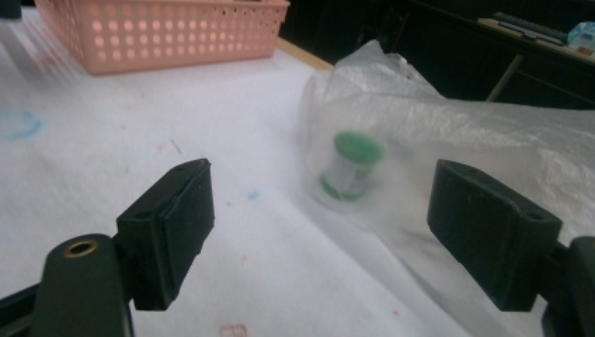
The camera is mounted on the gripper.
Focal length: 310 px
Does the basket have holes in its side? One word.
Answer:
Yes
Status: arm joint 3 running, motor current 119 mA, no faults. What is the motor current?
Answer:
119 mA
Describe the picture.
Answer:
A black gripper faces a small cylinder with green ends inside a translucent plastic bag on a marked white surface, with a pink basket behind.
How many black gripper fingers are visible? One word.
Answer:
Two
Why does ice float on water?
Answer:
Ice floats because it is less dense than liquid water.
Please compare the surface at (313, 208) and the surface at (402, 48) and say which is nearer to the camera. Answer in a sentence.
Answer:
That would be the surface at (313, 208).
